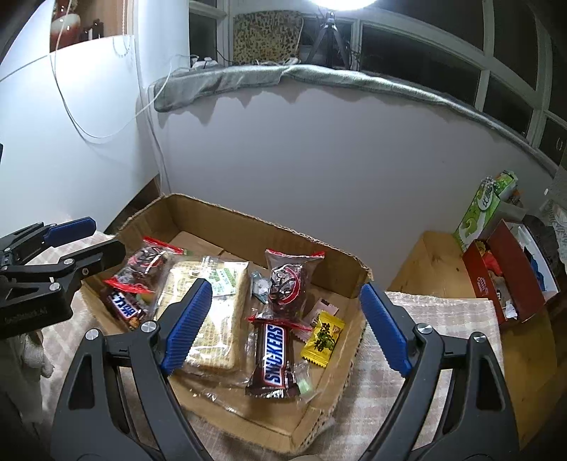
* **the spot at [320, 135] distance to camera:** 52.7 cm
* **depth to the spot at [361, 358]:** 17.2 cm
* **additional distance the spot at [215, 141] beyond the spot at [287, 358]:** 43.0 cm
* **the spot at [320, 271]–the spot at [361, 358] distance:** 9.9 cm
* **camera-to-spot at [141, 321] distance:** 16.5 cm
